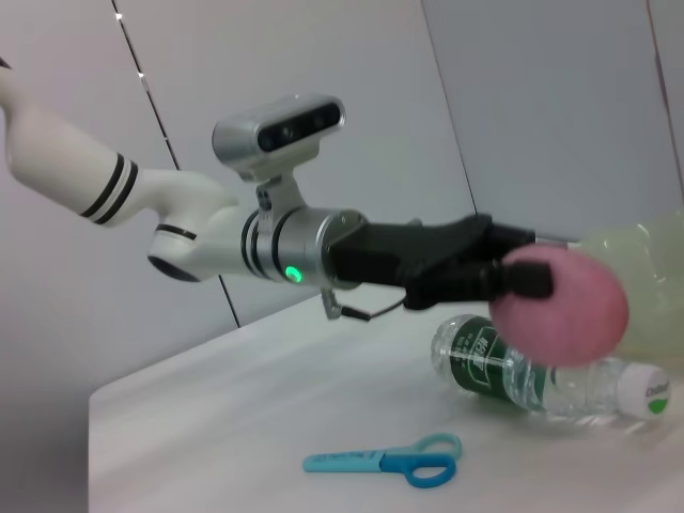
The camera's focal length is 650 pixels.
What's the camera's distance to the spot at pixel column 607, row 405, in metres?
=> 0.415
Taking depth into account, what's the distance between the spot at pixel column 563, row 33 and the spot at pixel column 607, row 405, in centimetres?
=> 43.8
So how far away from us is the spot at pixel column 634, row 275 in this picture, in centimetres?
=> 60.5
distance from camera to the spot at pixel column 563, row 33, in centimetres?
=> 69.4
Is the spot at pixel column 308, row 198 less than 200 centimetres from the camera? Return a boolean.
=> true
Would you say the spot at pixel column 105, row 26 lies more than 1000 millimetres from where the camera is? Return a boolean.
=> false
